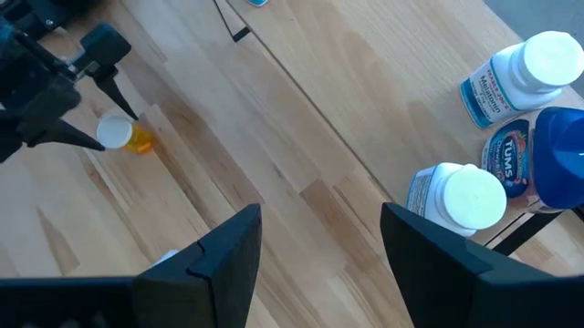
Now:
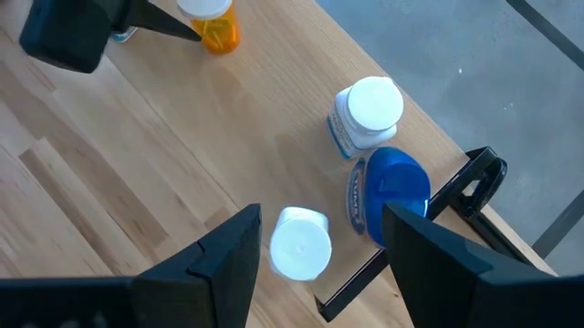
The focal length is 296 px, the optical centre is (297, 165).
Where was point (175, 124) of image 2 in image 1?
[308, 85]
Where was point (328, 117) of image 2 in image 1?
[465, 83]
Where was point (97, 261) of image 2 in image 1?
[198, 219]
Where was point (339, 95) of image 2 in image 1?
[500, 54]
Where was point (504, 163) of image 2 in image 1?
out of view
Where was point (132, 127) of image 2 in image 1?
[234, 97]
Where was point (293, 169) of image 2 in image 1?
[424, 135]
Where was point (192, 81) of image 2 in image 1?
[324, 45]
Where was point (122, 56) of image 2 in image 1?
[261, 19]
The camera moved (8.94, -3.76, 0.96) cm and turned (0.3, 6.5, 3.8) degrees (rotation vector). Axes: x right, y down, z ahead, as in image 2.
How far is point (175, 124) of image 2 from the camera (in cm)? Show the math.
In image 1: (308, 85)
Lens distortion: small
Without the rotation = (308, 85) rotated by (-0.3, -6.5, -3.8) degrees = (269, 87)
Shift in x = 269 - 175 = 94 px
Pixels from centre = 269 - 297 = -28 px
Depth = (focal length * move right - pixels from centre * move ahead) / shift = (296 * 8.94 - (-28) * 0.96) / 94 = (2646.24 - (-26.88)) / 94 = 2673.12 / 94 = 28.4 cm
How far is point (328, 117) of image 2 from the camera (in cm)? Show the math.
In image 1: (465, 83)
Lens distortion: small
Without the rotation = (465, 83) rotated by (-0.3, -6.5, -3.8) degrees = (418, 80)
Shift in x = 418 - 328 = 90 px
Pixels from centre = 418 - 297 = 121 px
Depth = (focal length * move right - pixels from centre * move ahead) / shift = (296 * 8.94 - 121 * 0.96) / 90 = (2646.24 - 116.16) / 90 = 2530.08 / 90 = 28.1 cm
